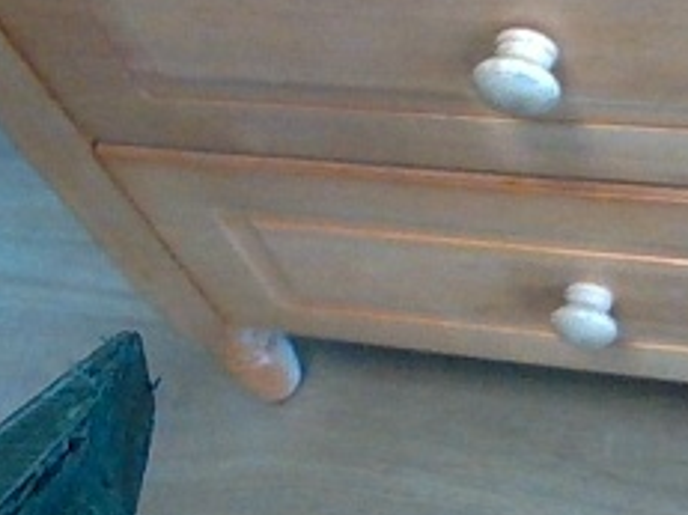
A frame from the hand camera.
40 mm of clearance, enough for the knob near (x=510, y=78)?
Yes
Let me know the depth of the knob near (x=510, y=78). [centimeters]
32.9 cm
